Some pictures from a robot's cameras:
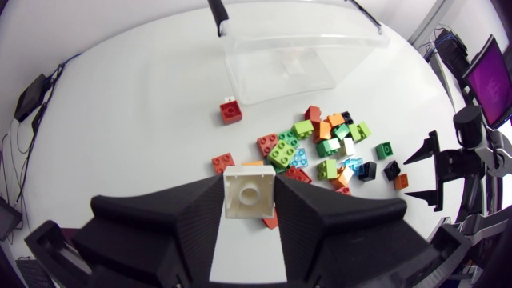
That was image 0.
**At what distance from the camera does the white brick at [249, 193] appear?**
10.4 centimeters

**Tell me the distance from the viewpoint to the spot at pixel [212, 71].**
36.5 centimeters

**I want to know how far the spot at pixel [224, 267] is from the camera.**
22.6 centimeters

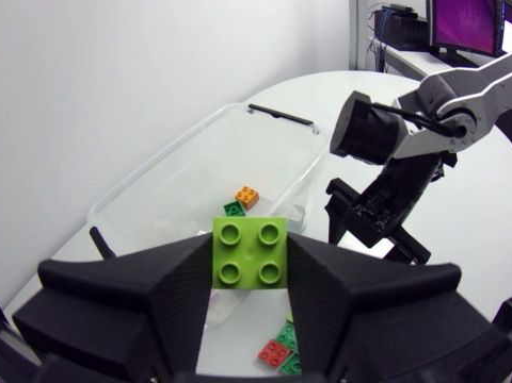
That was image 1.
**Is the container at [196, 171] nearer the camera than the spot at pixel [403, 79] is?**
Yes

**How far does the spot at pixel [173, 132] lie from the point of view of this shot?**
59.4 centimeters

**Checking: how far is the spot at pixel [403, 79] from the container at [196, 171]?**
86.1 centimeters

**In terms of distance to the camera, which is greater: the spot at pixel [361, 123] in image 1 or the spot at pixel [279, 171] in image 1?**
The spot at pixel [279, 171] in image 1

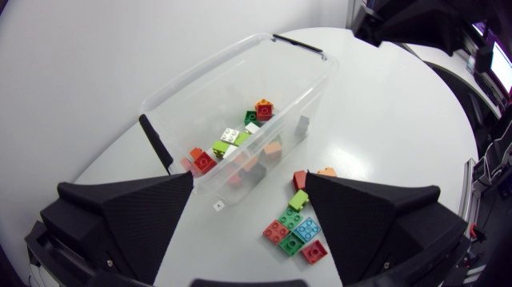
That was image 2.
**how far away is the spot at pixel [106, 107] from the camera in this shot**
40.0 centimeters

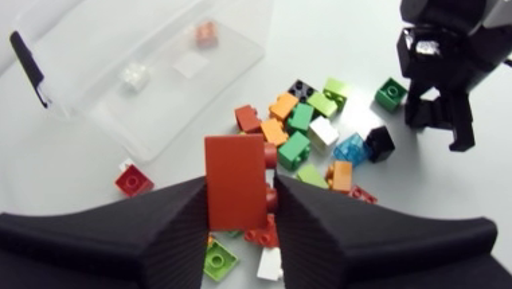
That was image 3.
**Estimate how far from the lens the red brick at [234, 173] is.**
9.4 centimeters

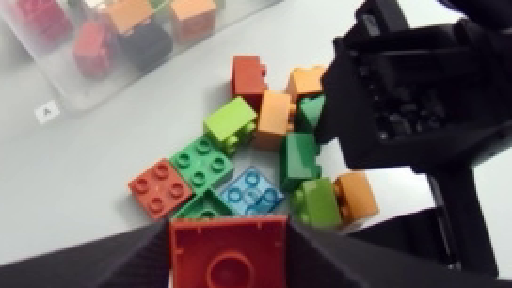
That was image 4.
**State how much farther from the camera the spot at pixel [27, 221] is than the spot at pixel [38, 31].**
6.6 centimeters

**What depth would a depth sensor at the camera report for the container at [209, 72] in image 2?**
30.3 centimeters

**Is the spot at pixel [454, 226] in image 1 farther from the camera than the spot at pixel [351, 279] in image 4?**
Yes

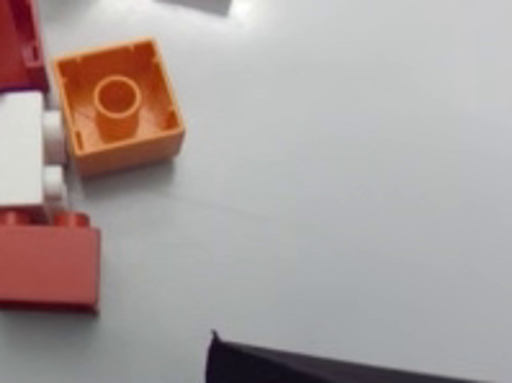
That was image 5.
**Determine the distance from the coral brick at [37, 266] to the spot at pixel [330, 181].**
9.9 centimeters

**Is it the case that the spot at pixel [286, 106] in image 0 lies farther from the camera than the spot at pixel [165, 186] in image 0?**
Yes

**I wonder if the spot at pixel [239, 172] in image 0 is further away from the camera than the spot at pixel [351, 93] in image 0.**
No

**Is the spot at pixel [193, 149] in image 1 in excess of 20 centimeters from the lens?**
Yes

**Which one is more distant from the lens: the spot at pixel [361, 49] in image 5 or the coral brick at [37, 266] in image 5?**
The spot at pixel [361, 49] in image 5

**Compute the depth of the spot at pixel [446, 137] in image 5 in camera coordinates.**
20.7 centimeters

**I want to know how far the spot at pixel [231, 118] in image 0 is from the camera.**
30.2 centimeters

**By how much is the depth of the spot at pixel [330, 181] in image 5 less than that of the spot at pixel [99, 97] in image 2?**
18.2 centimeters

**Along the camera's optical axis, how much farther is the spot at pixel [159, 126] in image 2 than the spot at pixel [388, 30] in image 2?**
14.8 centimeters

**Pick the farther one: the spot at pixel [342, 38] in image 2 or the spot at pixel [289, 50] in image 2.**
The spot at pixel [342, 38] in image 2

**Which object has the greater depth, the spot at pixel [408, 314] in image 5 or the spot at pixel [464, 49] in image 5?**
The spot at pixel [464, 49] in image 5

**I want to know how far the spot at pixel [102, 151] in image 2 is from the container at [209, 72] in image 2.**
45.9 centimeters

